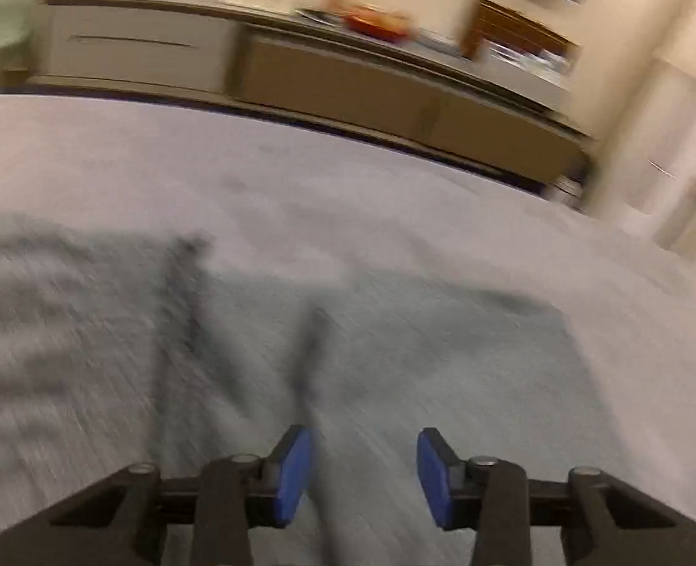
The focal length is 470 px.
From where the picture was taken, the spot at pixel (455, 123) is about 1296mm away.
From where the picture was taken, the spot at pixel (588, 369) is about 280mm away.
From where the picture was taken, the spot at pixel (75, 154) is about 303mm away.
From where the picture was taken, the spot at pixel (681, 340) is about 356mm away.
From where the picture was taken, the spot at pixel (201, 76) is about 1169mm away.
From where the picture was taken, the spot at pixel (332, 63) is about 1165mm away.
